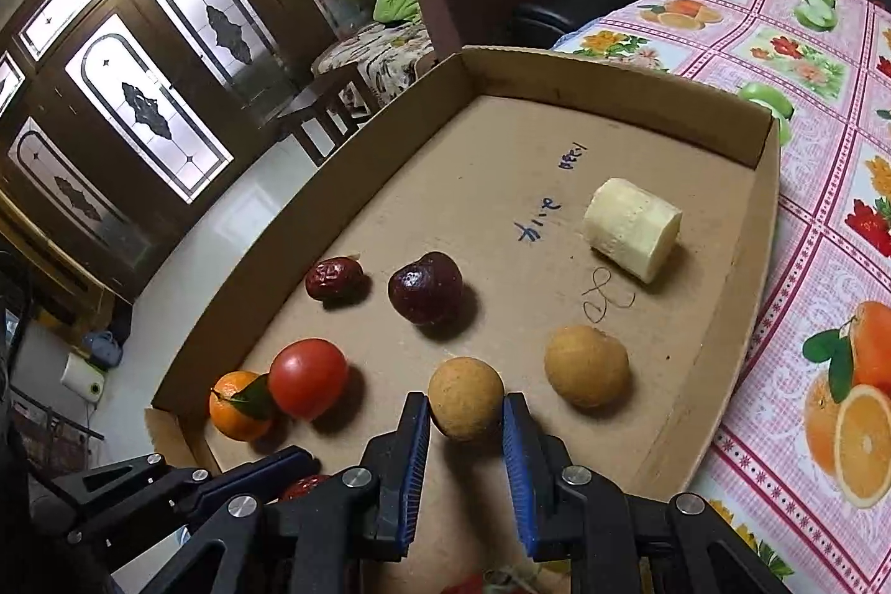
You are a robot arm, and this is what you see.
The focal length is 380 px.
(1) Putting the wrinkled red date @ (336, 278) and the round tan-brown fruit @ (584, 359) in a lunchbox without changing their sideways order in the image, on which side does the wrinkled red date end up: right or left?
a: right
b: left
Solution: b: left
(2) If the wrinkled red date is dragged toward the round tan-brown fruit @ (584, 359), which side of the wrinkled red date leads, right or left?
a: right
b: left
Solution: a: right
